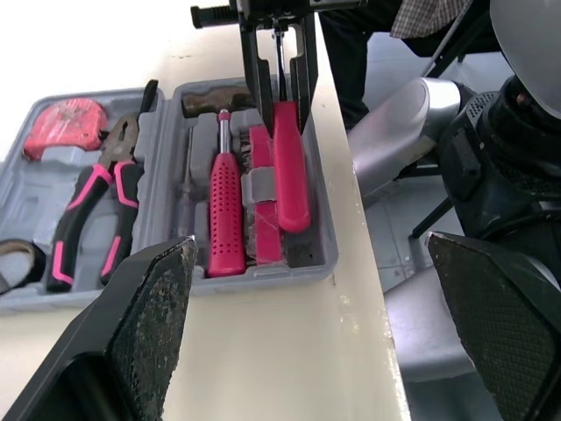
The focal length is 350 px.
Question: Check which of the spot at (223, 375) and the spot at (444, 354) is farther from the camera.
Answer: spot at (444, 354)

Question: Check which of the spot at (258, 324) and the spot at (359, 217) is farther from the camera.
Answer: spot at (359, 217)

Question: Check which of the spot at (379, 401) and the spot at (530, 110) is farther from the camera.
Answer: spot at (530, 110)

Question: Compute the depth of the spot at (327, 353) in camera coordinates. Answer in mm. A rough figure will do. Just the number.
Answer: 197

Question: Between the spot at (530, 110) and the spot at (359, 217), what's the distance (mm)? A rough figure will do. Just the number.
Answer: 152

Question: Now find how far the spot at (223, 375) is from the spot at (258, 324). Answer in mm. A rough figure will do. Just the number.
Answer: 34

